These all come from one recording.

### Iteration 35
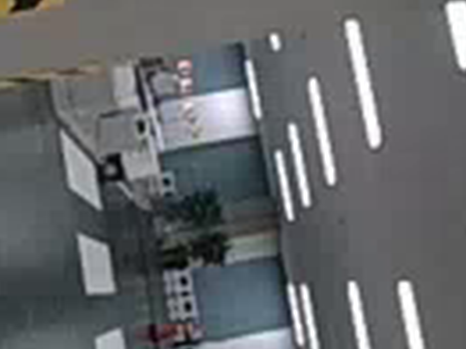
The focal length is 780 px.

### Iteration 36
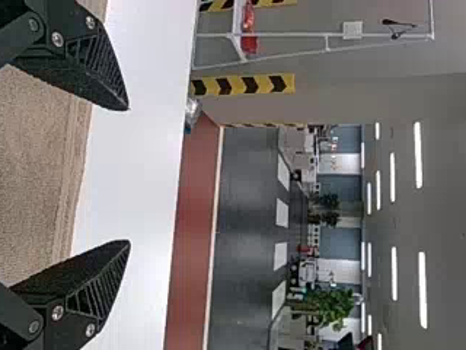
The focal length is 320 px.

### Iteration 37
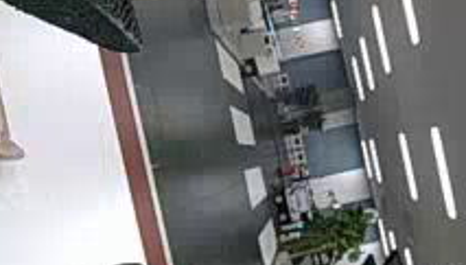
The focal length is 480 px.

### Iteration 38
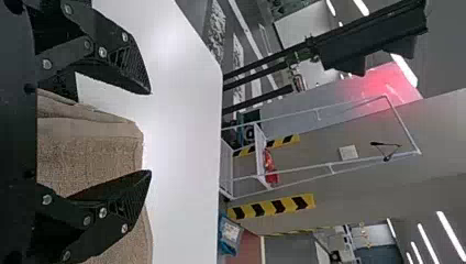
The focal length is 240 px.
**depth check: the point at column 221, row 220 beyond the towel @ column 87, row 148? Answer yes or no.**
yes

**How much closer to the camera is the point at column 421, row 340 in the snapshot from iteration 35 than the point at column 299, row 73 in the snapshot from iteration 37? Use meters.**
3.47

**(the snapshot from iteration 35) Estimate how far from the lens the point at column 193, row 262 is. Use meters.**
10.85

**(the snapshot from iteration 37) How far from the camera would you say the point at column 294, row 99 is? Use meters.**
9.92

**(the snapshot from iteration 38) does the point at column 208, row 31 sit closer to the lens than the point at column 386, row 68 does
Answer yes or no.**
no

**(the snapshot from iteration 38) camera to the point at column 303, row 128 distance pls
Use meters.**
2.35

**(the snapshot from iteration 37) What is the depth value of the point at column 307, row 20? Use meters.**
9.68

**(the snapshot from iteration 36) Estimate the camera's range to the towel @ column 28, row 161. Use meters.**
0.24

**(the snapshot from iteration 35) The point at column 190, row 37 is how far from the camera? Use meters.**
2.88

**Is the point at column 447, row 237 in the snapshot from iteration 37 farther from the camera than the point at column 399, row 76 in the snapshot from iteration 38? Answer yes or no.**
yes

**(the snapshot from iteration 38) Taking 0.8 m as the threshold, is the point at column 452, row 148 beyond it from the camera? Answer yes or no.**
yes

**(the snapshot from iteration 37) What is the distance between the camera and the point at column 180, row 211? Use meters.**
3.60

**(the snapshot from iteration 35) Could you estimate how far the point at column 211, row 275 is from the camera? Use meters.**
10.91

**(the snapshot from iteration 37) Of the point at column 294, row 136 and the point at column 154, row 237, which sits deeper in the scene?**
point at column 294, row 136

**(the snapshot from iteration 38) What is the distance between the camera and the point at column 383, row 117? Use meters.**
2.01

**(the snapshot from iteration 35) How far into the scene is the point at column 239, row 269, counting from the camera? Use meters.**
10.88

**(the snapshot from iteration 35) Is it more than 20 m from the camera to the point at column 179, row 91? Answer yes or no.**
no

